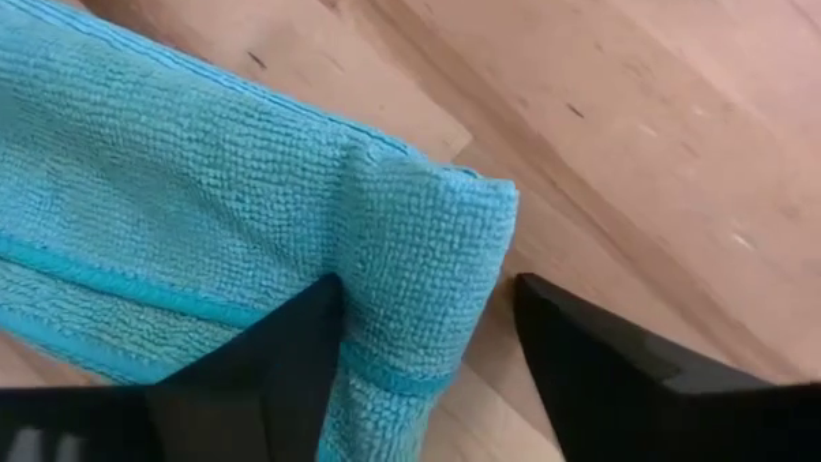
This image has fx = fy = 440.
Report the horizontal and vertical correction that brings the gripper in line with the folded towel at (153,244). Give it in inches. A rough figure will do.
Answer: left: 3 inches / up: 0 inches
